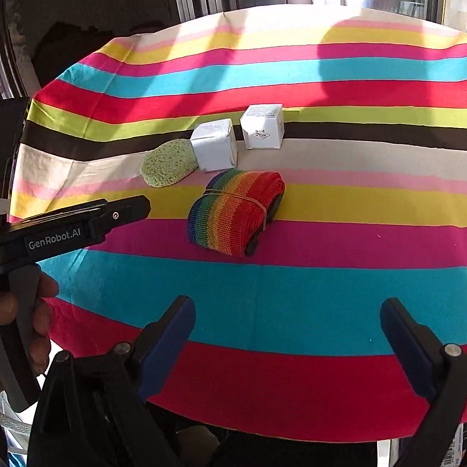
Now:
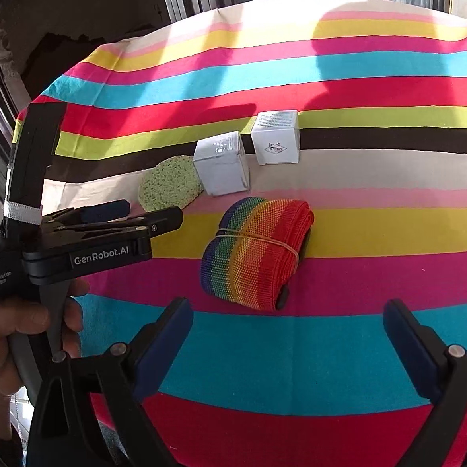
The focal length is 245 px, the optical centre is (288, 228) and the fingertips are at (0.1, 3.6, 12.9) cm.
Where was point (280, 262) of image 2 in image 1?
[250, 214]
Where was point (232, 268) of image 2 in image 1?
[212, 221]
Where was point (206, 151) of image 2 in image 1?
[201, 132]
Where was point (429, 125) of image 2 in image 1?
[405, 123]
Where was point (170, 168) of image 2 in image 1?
[171, 149]
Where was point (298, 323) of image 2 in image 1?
[264, 271]
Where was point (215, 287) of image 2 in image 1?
[197, 237]
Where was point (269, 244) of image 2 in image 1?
[242, 200]
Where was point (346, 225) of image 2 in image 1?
[314, 197]
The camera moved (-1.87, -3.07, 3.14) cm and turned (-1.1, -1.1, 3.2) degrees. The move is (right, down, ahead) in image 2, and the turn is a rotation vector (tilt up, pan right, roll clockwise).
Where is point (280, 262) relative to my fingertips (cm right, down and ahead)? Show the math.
Match in image 1: (250, 214)
Lens distortion: small
Corrected for the turn = (250, 214) rotated by (1.1, 1.1, -3.2) degrees = (254, 211)
Parallax in y = 211 − 262 = -51 px
Pixels from centre = 211 − 228 = -17 px
Depth = (focal length × move down − pixels from centre × move ahead) ÷ parallax = (245 × (-3.07) − (-17) × 3.14) ÷ (-51) = (-752.15 − (-53.38)) ÷ (-51) = -698.77 ÷ (-51) = 13.7 cm
Right of the camera = (x − centre x) × depth ÷ focal length = (280 − 288) × 13.7 ÷ 245 = -0.4 cm
Down from the camera = (y − centre y) × depth ÷ focal length = (262 − 228) × 13.7 ÷ 245 = 1.9 cm
Offset = (right, down, depth) − fingertips = (-0.4, 1.9, 13.7) − (0.1, 3.6, 12.9) = (-0.5, -1.7, 0.8) cm
Between the fingers? maybe
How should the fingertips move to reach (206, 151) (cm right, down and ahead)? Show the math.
Match in image 1: (201, 132)
Lens distortion: too large to triangulate
Estimated depth ≈ 18.6 cm
Right of the camera ≈ -6.8 cm
Down from the camera ≈ -6.3 cm
Offset = (right, down, depth) − fingertips = (-6.8, -6.3, 18.6) − (0.1, 3.6, 12.9) = (-6.9, -9.9, 5.7) cm
Between the fingers? no
